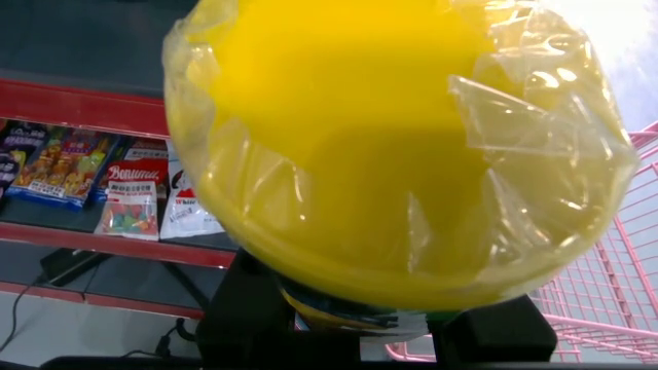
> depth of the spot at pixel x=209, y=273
1.049 meters
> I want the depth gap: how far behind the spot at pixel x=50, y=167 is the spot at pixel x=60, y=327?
0.331 meters
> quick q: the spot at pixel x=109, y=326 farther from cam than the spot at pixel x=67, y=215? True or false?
true
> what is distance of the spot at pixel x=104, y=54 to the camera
0.348 meters
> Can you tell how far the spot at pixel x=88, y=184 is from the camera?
0.706 meters
